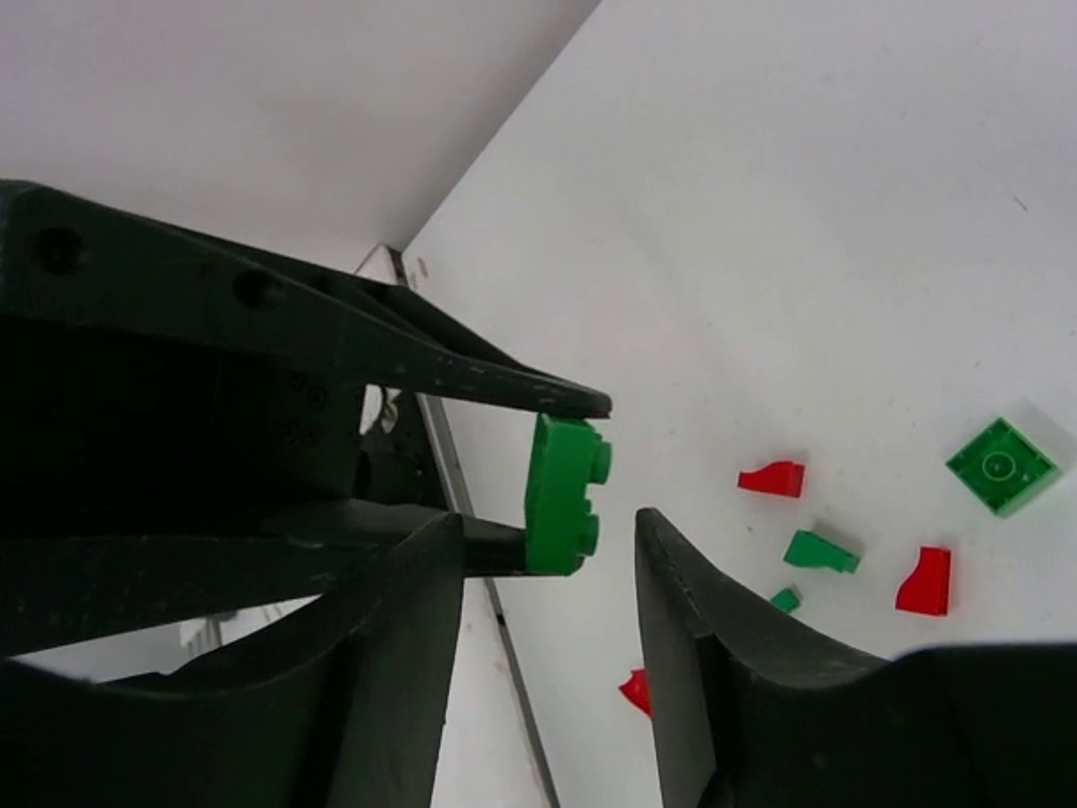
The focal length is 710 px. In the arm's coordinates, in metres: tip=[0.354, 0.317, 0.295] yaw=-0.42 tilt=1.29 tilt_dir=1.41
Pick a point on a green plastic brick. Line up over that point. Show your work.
Green plastic brick: at (1001, 464)
Where the gripper would land: (549, 524)
Error right in the image ≈ 0.047 m
Error up in the image ≈ 0.053 m
Image right, in the arm's axes = (cos(yaw), sin(yaw)) = (cos(-0.42), sin(-0.42)) = (0.913, -0.408)
Image up, in the arm's axes = (-sin(yaw), cos(yaw)) = (0.408, 0.913)
Move = error right * image right + error up * image up = 0.047 * (0.913, -0.408) + 0.053 * (0.408, 0.913) = (0.065, 0.029) m
Goal = tip + move = (0.354, 0.317) + (0.065, 0.029) = (0.419, 0.346) m
Length of the move = sqrt(0.065^2 + 0.029^2) = 0.071 m
Lined up before moving (within 0.02 m)? 0.071 >= 0.02, so no
